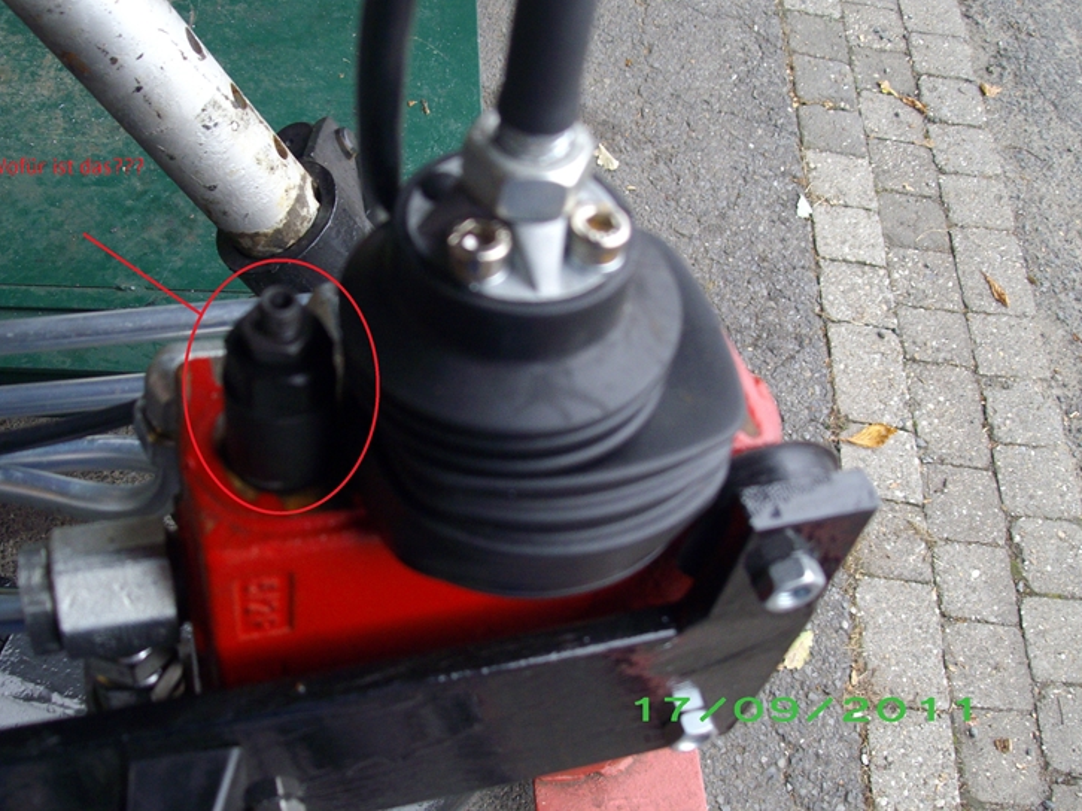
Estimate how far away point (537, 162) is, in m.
0.238
